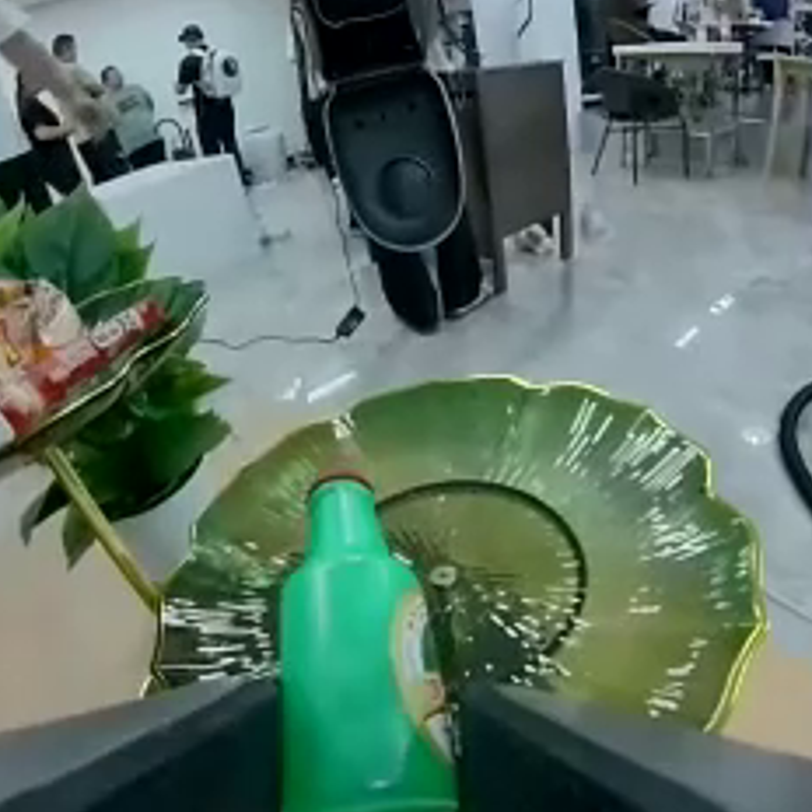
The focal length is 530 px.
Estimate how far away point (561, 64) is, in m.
1.540
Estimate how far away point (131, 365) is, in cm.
14.2
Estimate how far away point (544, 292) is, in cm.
178.2
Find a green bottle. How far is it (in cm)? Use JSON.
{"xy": [365, 656], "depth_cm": 10.9}
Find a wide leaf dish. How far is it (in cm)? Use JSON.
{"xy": [673, 558], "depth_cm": 15.9}
